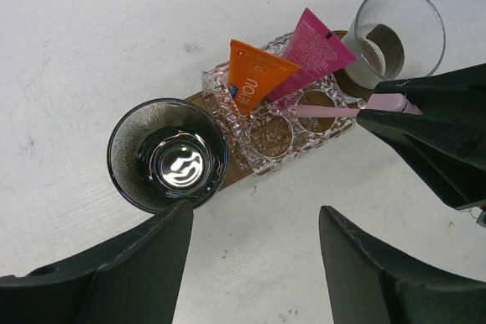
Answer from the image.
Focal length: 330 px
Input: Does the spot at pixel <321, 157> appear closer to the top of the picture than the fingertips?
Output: Yes.
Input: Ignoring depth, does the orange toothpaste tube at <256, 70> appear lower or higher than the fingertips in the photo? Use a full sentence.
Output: The orange toothpaste tube at <256, 70> is higher in the photo.
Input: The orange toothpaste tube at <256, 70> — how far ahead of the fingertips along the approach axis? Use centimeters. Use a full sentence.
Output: In the gripper's forward direction, the gap from the tips to the orange toothpaste tube at <256, 70> measures 11.6 cm.
